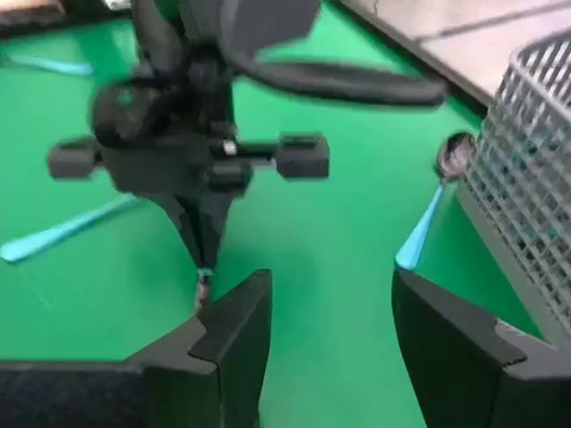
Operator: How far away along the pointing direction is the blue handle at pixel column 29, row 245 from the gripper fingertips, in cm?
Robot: 19.1 cm
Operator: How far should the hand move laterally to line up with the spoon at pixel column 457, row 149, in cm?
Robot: Right 14.3 cm
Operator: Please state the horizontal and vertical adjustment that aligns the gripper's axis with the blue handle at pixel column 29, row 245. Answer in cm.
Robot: Left 23.2 cm, then down 7.8 cm
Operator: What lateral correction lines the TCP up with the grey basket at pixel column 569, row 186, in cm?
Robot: Right 15.1 cm
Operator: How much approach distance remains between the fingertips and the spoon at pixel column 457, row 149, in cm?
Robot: 27.4 cm
